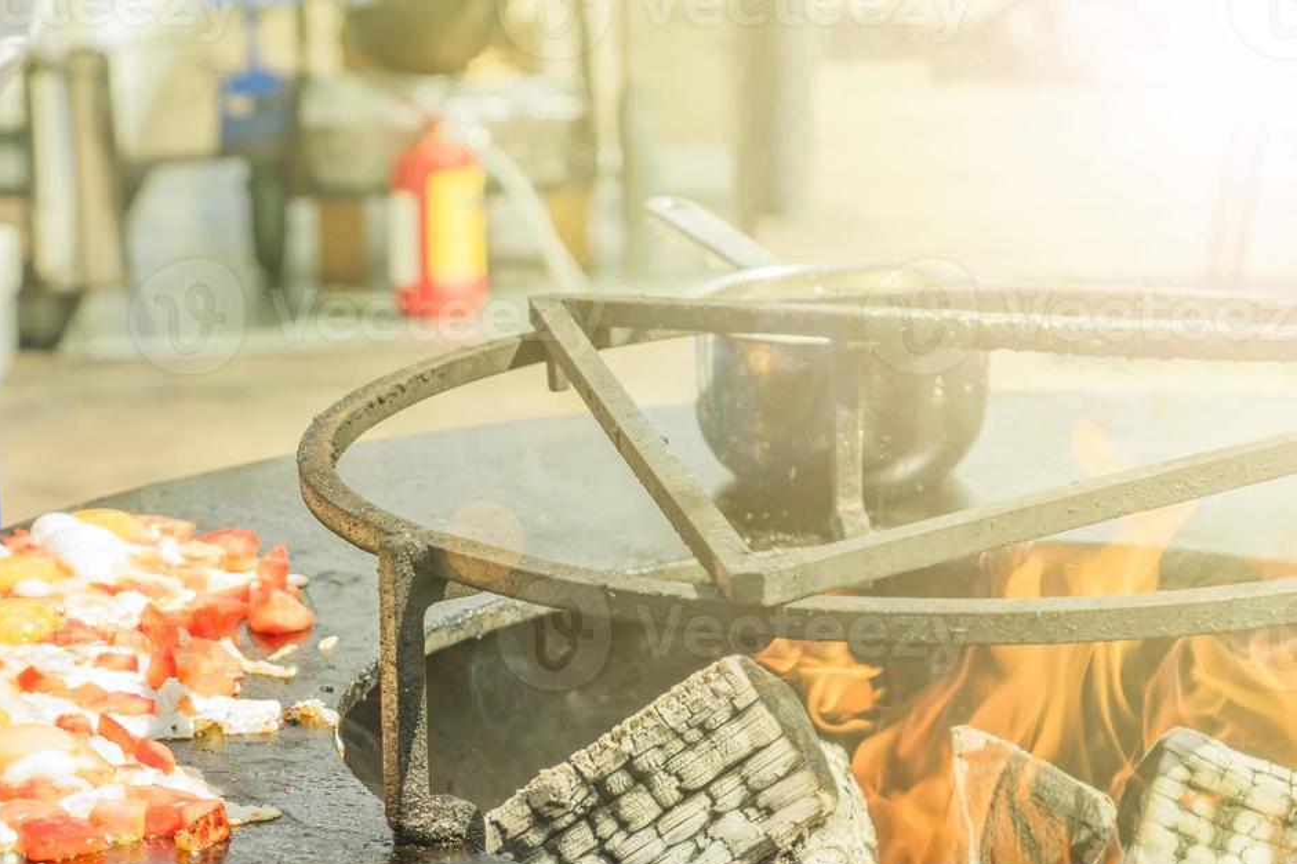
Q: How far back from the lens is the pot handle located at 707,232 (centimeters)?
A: 220cm
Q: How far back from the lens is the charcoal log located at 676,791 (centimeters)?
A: 179cm
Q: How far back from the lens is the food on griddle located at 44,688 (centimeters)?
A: 181cm
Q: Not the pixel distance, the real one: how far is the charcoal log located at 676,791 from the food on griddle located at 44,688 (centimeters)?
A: 37cm
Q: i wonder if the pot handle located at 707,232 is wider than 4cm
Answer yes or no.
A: no
